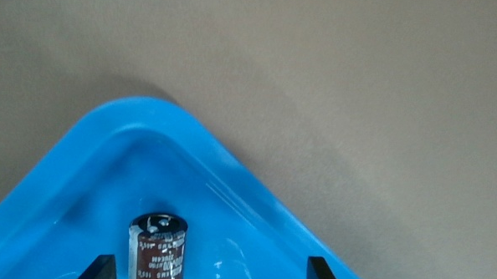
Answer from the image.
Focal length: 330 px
1. If the gripper wants to line up with the capacitor, which way should it move laterally?
Left.
2. To keep away from the blue tray @ (x=139, y=156), should the gripper head left or head right?
Right.
3. Against the capacitor, is the blue tray @ (x=139, y=156) down or up in the picture?
Up.
